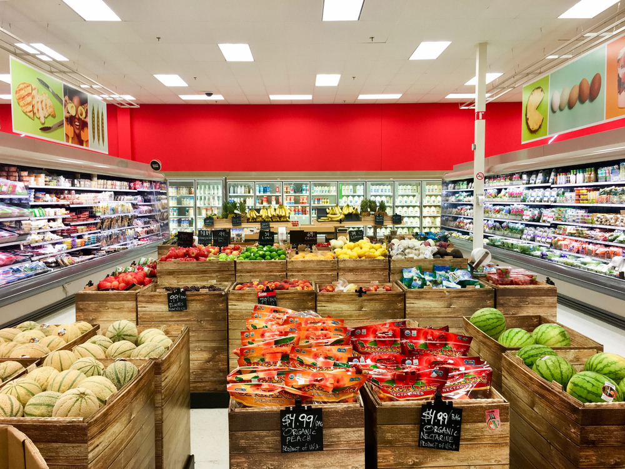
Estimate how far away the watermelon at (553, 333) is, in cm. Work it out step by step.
Edges: (532, 335), (568, 334)
Physical size ≈ 19.9 cm
Apparent size = √((568 - 532)² + (335 - 334)²) = 36 px
Focal length ≈ 400 px
Depth = focal length × physical size / apparent size = 400 × 19.9 / 36 = 221.1 cm
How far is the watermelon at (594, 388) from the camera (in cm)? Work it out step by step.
Edges: (566, 389), (620, 389)
Physical size ≈ 20.8 cm
Apparent size = 620 - 566 = 54 px
Depth = focal length × physical size / apparent size = 400 × 20.8 / 54 = 154.1 cm
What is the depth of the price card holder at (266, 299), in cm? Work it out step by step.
Edges: (257, 298), (276, 298)
Physical size ≈ 15.1 cm
Apparent size = 276 - 257 = 19 px
Depth = focal length × physical size / apparent size = 400 × 15.1 / 19 = 317.9 cm
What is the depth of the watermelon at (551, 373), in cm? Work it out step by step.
Edges: (538, 359), (570, 379)
Physical size ≈ 16.1 cm
Apparent size = √((570 - 538)² + (379 - 359)²) = 38 px
Depth = focal length × physical size / apparent size = 400 × 16.1 / 38 = 169.5 cm
